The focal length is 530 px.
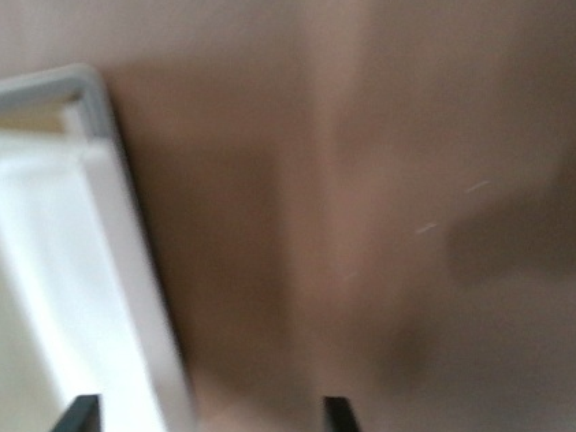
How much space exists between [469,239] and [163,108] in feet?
0.58

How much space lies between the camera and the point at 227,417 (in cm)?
35.6

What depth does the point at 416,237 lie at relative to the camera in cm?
19.3

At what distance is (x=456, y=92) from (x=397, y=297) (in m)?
0.08

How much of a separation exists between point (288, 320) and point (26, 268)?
211mm

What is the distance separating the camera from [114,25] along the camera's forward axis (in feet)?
0.94

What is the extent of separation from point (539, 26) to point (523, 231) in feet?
0.19

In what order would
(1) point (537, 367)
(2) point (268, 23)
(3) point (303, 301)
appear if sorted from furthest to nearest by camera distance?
(3) point (303, 301) > (2) point (268, 23) > (1) point (537, 367)

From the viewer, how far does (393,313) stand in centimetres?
21.2

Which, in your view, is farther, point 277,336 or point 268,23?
point 277,336

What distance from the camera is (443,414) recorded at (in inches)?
8.31

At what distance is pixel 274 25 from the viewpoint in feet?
0.68

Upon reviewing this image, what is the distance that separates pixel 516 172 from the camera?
16.0cm

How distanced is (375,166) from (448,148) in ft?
0.10

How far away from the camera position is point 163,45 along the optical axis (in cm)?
26.2

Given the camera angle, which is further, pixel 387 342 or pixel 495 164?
pixel 387 342

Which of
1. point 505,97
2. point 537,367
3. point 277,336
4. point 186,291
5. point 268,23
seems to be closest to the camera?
point 505,97

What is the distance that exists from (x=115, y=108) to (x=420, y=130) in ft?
0.69

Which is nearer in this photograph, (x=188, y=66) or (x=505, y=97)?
(x=505, y=97)

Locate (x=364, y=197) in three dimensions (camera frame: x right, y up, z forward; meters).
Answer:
(0.028, 0.007, 0.204)

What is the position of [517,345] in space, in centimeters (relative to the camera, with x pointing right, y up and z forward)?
(7.5, -4.3, 17.8)

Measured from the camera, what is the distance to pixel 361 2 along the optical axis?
0.18 meters

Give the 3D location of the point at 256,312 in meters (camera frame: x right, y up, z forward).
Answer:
(-0.017, -0.052, 0.283)
